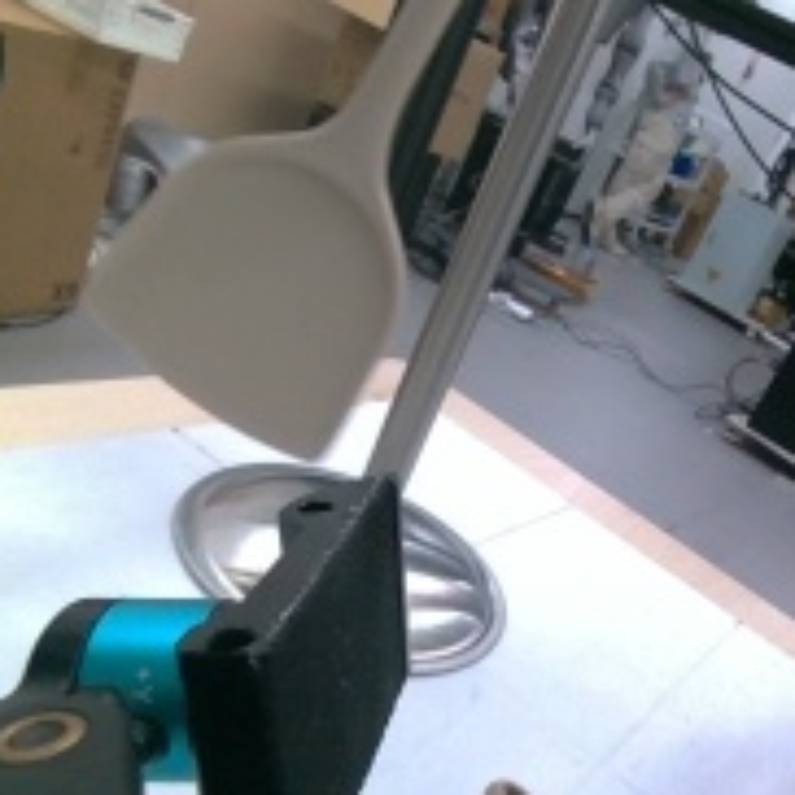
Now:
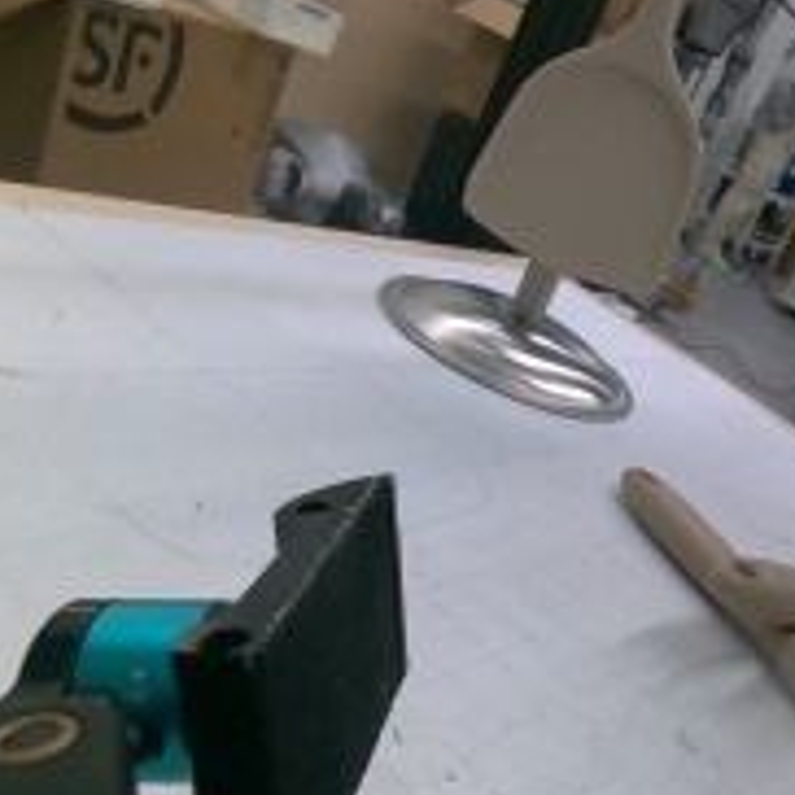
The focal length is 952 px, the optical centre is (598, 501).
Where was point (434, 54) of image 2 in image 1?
[304, 43]
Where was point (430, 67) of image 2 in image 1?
[300, 57]
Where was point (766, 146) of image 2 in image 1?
[654, 126]
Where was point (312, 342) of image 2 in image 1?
hidden
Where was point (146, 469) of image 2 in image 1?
out of view
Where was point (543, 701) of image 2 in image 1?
out of view
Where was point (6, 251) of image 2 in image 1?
out of view
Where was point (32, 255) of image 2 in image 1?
out of view
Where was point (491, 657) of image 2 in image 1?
out of view
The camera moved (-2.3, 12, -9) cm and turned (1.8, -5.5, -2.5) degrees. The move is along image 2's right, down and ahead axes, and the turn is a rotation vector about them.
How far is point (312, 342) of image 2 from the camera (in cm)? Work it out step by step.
Match in image 1: hidden, so can't triangulate
Depth ≈ 40.2 cm
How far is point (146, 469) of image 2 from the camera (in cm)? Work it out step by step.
Match in image 1: out of view, so can't triangulate
Depth ≈ 27.2 cm
